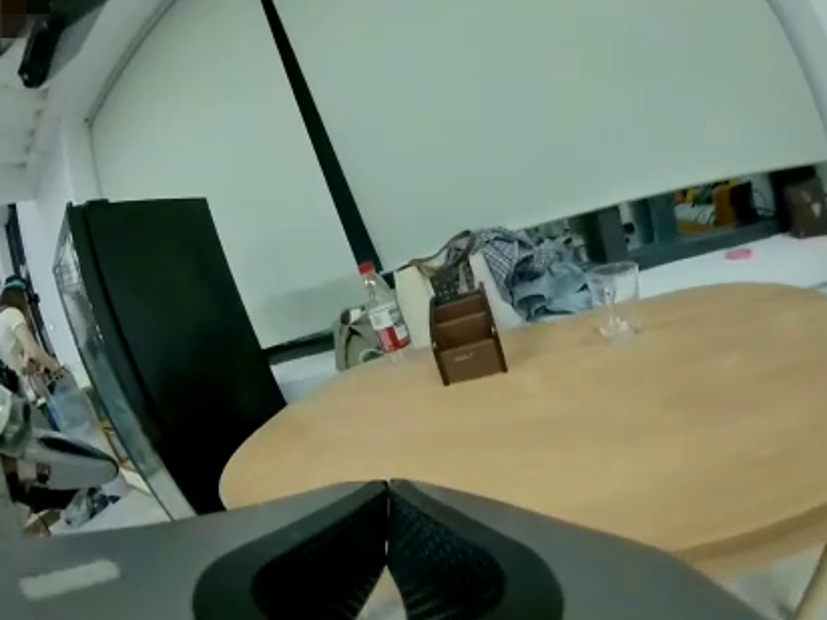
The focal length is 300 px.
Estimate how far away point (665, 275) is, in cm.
70.4
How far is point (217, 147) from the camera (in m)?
1.129
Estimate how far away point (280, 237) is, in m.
1.167
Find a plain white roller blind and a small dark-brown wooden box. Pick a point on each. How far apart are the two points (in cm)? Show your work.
Plain white roller blind: at (199, 117), depth: about 110.9 cm
Small dark-brown wooden box: at (462, 336), depth: about 45.5 cm
Difference across the image: about 141.4 cm
Depth difference = 110.9 - 45.5 = 65.4 cm
Straight-line distance = sqrt(difference across the image^2 + depth difference^2) = sqrt(141.4^2 + 65.4^2) = 155.8 cm
